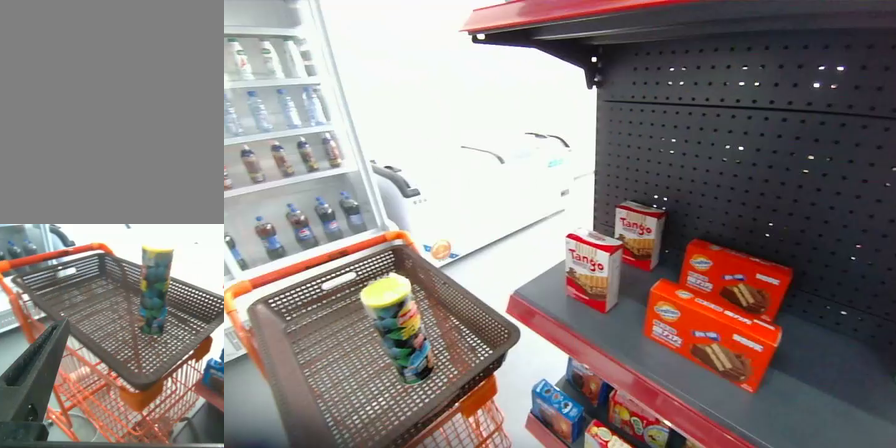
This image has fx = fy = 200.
Input: How much distance separates the camera from the point at (73,271)? A rough figure will do. Tell me briefly.
Output: 66 cm.
Input: The brown basket near (83,316) is how far from the camera? A rough figure will do. Answer in a sentence.
Output: Its depth is about 56 cm.
Input: How far off is the yellow lid near (157,249) from whoever took this picture? A rough figure will do. Answer in a sentence.
Output: It's 35 cm away.
Input: How far is the point at (30,364) from me, looking through this camera? A rough figure will do. Tell me briefly.
Output: Around 10 cm.
Input: Can you tell how far the point at (29,413) is from the camera? A rough figure will do. Tell me briefly.
Output: 8 cm from the camera.
Input: Please tell me the depth of the point at (26,238) as seen from the camera. A rough figure will do. Answer in a sentence.
Output: The depth is 137 cm.
Input: how far is the brown basket near (83,316) from the yellow lid near (157,249) in real life
A rough figure will do. Tell me briefly.
Output: About 28 cm, straight-line.
Input: How much is the distance from the point at (29,413) to the point at (73,271)? A rough figure will do. Answer in a sentence.
Output: It comes to 63 cm.
